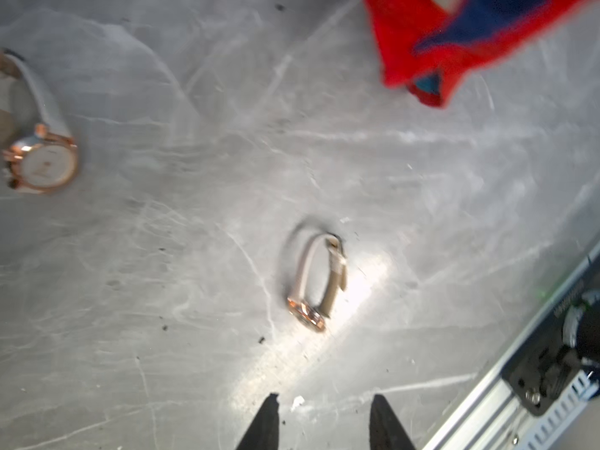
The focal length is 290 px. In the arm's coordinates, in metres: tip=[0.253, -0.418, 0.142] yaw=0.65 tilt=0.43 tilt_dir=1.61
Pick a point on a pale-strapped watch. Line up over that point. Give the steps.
Pale-strapped watch: at (311, 315)
Spot straight below the gripper: (285, 300)
Gap right in the image ~ 0.019 m
Gap up in the image ~ -0.010 m
Image right, in the arm's axes = (cos(yaw), sin(yaw)) = (cos(0.65), sin(0.65)) = (0.796, 0.605)
Image up, in the arm's axes = (-sin(yaw), cos(yaw)) = (-0.605, 0.796)
Move = gap right * image right + gap up * image up = 0.019 * (0.796, 0.605) + (-0.010) * (-0.605, 0.796) = (0.021, 0.004) m
Target = tip + move = (0.253, -0.418) + (0.021, 0.004) = (0.274, -0.414) m
Distance to move = sqrt(0.021**2 + 0.004**2) = 0.021 m
Lined up already (within 0.02 m)? 0.021 >= 0.02, so no
